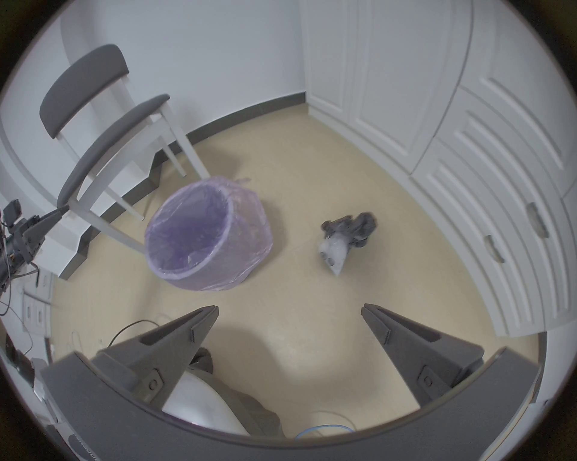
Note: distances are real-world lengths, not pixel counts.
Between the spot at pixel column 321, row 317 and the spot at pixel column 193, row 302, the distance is 41 cm.
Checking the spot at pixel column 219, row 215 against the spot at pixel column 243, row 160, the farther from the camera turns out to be the spot at pixel column 243, row 160.
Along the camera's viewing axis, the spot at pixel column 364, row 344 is 34 cm out.
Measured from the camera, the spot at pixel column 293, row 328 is 39 cm away.
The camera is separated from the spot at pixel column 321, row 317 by 39 cm.
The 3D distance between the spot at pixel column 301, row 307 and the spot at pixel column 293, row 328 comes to 7 cm.
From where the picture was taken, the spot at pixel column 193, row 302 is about 44 cm away.
